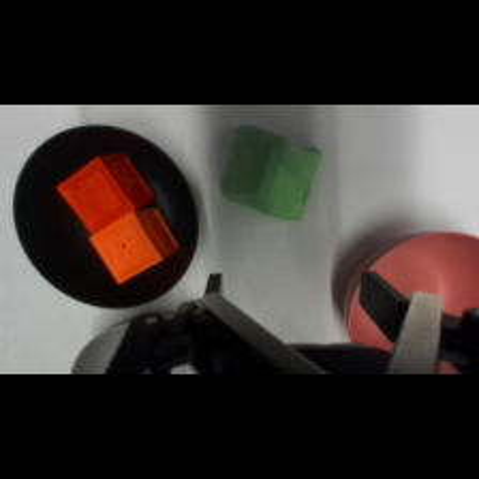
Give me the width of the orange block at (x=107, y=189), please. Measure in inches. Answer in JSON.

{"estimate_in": 2.8}

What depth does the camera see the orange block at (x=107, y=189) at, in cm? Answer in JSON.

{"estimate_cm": 24.0}

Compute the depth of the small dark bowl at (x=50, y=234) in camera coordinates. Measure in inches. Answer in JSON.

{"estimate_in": 10.5}

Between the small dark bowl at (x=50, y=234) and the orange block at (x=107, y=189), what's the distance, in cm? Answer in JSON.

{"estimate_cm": 8.8}

